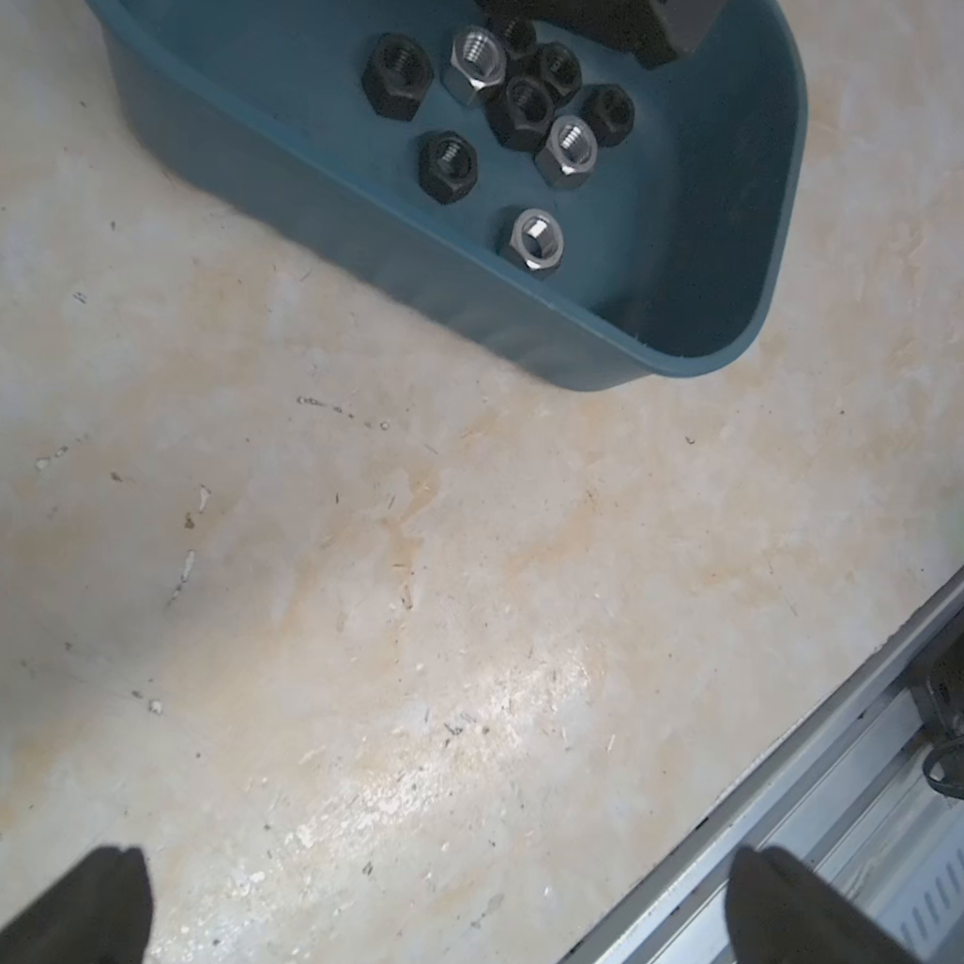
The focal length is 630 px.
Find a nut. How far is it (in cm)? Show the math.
Location: (521, 105)
Opposite edges: (499, 139), (547, 89)
Size in pixels = √((547 - 499)² + (139 - 89)²) = 69 px
Real size ≈ 2.9 cm
Distance from the camera = focal length · real size / size in pixels = 630 · 2.9 / 69 = 26.5 cm
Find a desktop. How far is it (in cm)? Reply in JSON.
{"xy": [81, 495], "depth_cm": 19.7}
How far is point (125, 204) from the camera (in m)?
0.209
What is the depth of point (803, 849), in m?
0.296
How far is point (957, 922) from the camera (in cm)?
33.2
